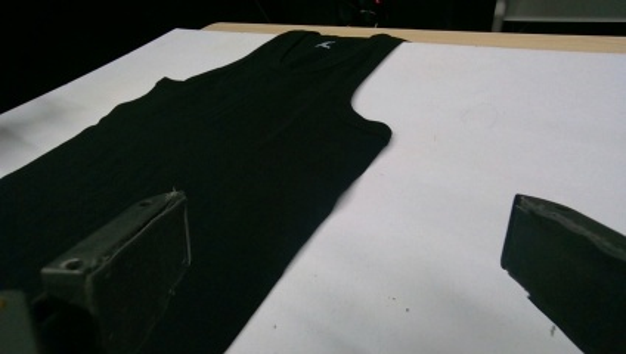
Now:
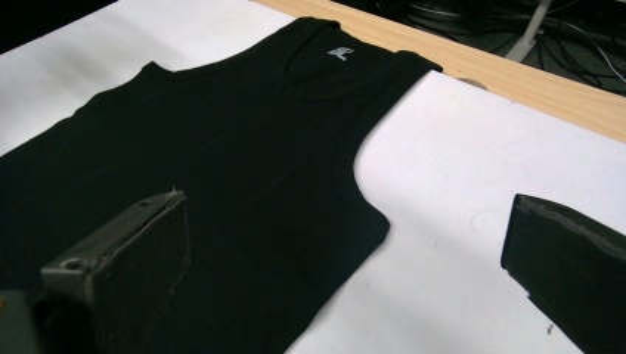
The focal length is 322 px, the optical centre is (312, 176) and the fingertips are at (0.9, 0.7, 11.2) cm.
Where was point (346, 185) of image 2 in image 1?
[346, 114]
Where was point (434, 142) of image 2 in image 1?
[416, 80]
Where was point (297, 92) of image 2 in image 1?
[293, 71]
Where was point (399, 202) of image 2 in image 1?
[395, 118]
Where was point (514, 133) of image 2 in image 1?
[483, 63]
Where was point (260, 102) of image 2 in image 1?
[262, 83]
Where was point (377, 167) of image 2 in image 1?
[371, 103]
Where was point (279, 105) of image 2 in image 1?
[279, 81]
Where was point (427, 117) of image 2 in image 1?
[406, 68]
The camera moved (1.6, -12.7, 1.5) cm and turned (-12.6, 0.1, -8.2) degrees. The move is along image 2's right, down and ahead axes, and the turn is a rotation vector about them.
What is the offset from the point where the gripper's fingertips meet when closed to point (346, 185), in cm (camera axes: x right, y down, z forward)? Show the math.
In image 1: (346, 114)
Lens distortion: small
Corrected for the turn = (346, 114) rotated by (12.6, -0.1, 8.2) degrees = (362, 42)
Parallax in y = 42 − 185 = -143 px
Pixels from centre = 42 − 176 = -134 px
Depth = (focal length × move down − pixels from centre × move ahead) / parallax = (322 × (-12.7) − (-134) × 1.5) / (-143) = (-4089.4 − (-201)) / (-143) = -3888.4 / (-143) = 27.2 cm
Right of the camera = (x − centre x) × depth / focal length = (346 − 312) × 27.2 / 322 = 2.9 cm
Down from the camera = (y − centre y) × depth / focal length = (185 − 176) × 27.2 / 322 = 0.8 cm
Offset = (right, down, depth) − fingertips = (2.9, 0.8, 27.2) − (0.9, 0.7, 11.2) = (2.0, 0.1, 16.0) cm
Between the fingers? no
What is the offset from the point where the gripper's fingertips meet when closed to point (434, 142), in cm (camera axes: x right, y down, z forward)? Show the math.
In image 1: (416, 80)
Lens distortion: small
Corrected for the turn = (416, 80) rotated by (12.6, -0.1, 8.2) degrees = (444, 14)
Parallax in y = 14 − 142 = -128 px
Pixels from centre = 14 − 176 = -162 px
Depth = (focal length × move down − pixels from centre × move ahead) / parallax = (322 × (-12.7) − (-162) × 1.5) / (-128) = (-4089.4 − (-243)) / (-128) = -3846.4 / (-128) = 30.1 cm
Right of the camera = (x − centre x) × depth / focal length = (434 − 312) × 30.1 / 322 = 11.4 cm
Down from the camera = (y − centre y) × depth / focal length = (142 − 176) × 30.1 / 322 = -3.2 cm
Offset = (right, down, depth) − fingertips = (11.4, -3.2, 30.1) − (0.9, 0.7, 11.2) = (10.5, -3.9, 18.9) cm
Between the fingers? no
